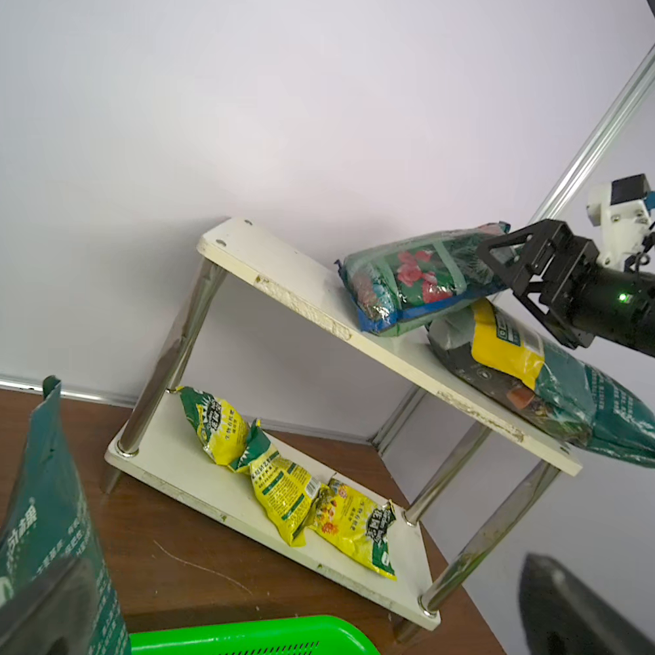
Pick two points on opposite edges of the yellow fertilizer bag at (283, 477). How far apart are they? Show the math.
Actual span: about 6.9 cm
Opposite edges: (260, 502), (297, 464)
Span in the image = sqrt((297 - 260)^2 + (502 - 464)^2) = 53 px
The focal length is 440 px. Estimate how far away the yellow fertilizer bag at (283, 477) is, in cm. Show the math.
Distance from the camera = focal length * actual span / span in the image = 440 * 6.9 / 53 = 57.3 cm
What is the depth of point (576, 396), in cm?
49.0
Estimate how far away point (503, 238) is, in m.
0.415
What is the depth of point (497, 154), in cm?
77.7
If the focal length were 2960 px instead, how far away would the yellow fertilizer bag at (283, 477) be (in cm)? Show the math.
Distance from the camera = focal length * actual span / span in the image = 2960 * 6.9 / 53 = 385.4 cm
